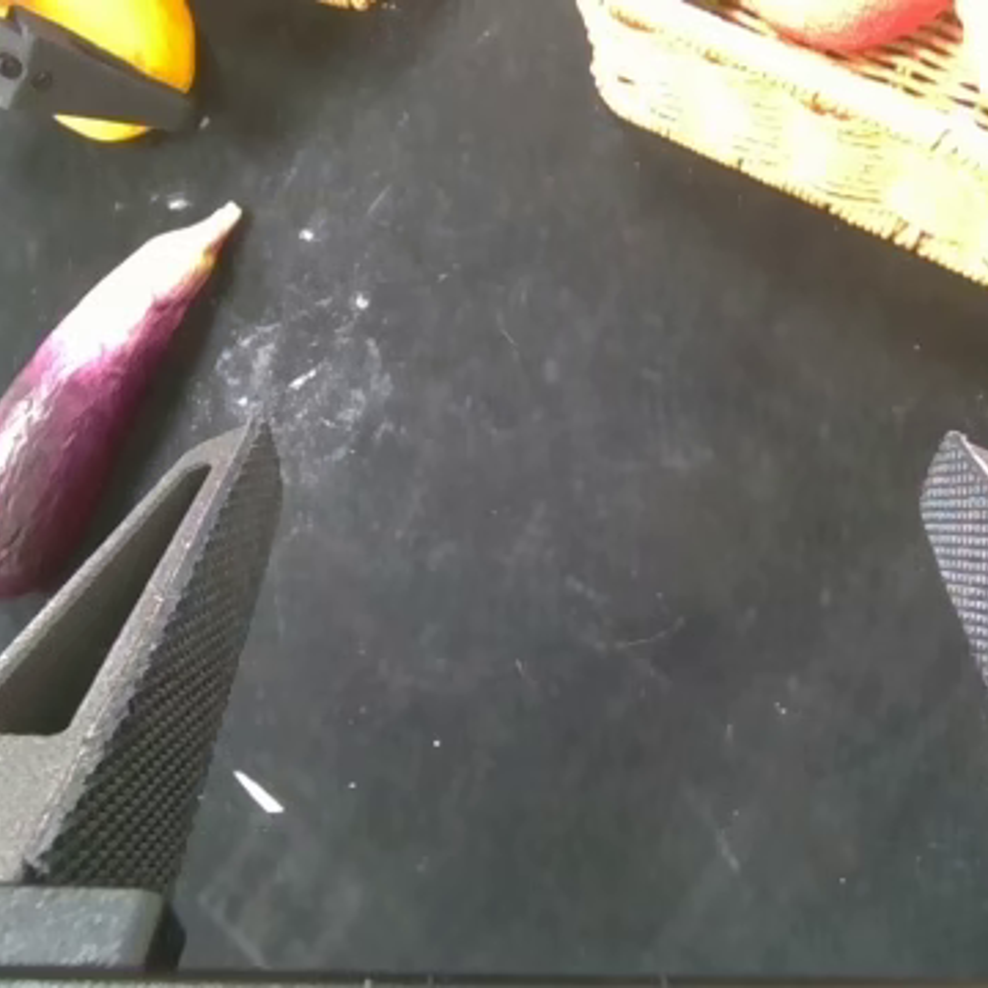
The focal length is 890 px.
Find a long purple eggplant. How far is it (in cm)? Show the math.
Location: (26, 489)
Endpoints: (32, 362), (133, 412)
Span in the image = √((133 - 32)² + (412 - 362)²) = 113 px
Real span ≈ 3.9 cm
Depth = focal length · real span / span in the image = 890 · 3.9 / 113 = 30.7 cm
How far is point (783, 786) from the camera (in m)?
0.26
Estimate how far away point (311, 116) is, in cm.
35.0
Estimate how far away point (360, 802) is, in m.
0.30
